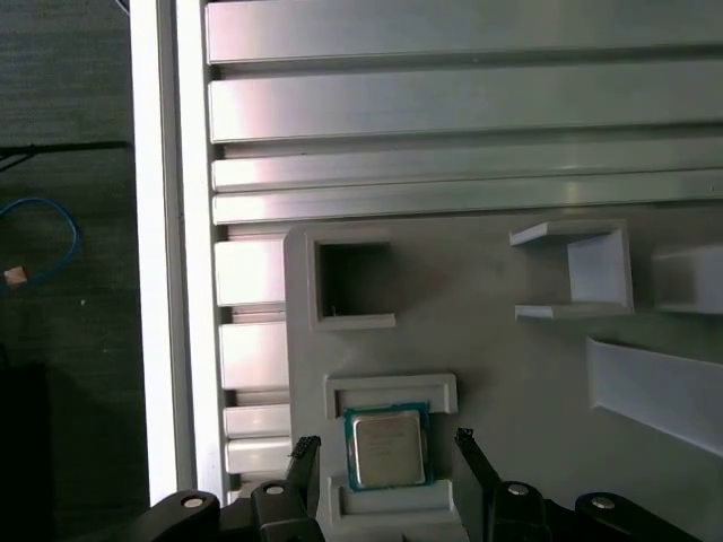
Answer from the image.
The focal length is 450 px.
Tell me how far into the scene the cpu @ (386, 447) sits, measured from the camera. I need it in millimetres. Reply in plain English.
Somewhere near 194 millimeters.

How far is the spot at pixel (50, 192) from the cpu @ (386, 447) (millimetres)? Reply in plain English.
Roughly 1192 millimeters.

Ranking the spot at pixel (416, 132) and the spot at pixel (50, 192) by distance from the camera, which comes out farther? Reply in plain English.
Probably the spot at pixel (50, 192).

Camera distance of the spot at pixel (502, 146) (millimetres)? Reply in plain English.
It's roughly 222 millimeters from the lens.

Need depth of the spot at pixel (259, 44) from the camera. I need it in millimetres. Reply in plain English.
I'd say 220 millimeters.

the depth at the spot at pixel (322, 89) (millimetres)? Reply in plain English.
The depth is 220 millimeters.

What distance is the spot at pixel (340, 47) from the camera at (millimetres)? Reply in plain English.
The depth is 220 millimeters.

